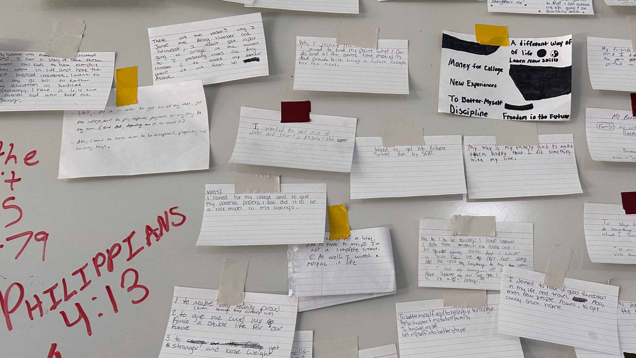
how long the ruled notebook paper located at (294, 141) is?
0.121 m
how long the beige tape strip located at (232, 283) is?
0.046 m
how long the white index card located at (229, 326) is?
0.129 m
how long the lined index card located at (264, 216) is?
0.126 m
how long the handwritten note card located at (139, 134) is?
0.154 m
